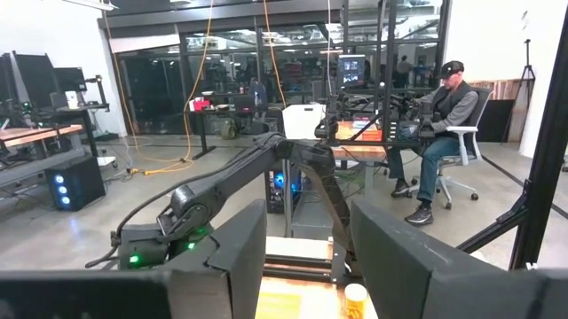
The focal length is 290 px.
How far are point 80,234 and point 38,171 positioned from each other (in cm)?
101.1

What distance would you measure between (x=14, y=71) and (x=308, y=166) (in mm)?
4437

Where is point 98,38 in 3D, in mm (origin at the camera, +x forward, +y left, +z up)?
(5035, 3328, 2200)

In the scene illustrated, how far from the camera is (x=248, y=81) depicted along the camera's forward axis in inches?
199.14

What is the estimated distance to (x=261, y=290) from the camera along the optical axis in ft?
2.433

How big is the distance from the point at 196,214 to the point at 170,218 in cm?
4.2

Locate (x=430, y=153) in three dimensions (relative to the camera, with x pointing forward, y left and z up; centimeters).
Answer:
(245.4, -124.5, 7.5)

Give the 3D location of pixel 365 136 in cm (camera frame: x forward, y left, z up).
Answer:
(205.7, -56.8, 18.3)

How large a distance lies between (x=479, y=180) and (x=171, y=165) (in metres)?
4.350

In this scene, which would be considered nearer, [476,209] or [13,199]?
[476,209]

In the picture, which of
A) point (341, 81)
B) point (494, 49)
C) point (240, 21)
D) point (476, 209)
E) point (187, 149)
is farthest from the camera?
point (187, 149)

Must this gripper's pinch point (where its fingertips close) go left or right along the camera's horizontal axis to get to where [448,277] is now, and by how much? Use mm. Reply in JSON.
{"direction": "right", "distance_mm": 21}

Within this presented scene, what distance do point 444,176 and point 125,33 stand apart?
5.544 m

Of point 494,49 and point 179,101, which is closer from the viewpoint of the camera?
point 494,49

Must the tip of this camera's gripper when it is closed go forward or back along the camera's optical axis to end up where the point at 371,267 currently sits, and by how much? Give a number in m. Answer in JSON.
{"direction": "back", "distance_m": 0.023}

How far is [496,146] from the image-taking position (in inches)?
166.21

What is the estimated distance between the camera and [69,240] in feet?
8.821

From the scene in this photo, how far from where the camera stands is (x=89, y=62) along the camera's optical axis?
4.924 metres

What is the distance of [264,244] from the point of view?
3.68 inches

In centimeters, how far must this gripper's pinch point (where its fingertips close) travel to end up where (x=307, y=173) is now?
48.6

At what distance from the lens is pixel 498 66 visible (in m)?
3.814

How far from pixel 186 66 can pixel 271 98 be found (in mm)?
1631

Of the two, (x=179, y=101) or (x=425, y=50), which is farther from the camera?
(x=179, y=101)

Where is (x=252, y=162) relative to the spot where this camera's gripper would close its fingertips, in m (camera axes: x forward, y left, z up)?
(0.402, 0.069, 0.019)

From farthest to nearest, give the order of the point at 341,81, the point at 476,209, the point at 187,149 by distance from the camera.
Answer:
the point at 187,149, the point at 341,81, the point at 476,209

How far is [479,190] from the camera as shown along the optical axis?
290.7 centimetres

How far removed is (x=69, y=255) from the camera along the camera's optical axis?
2.455 meters
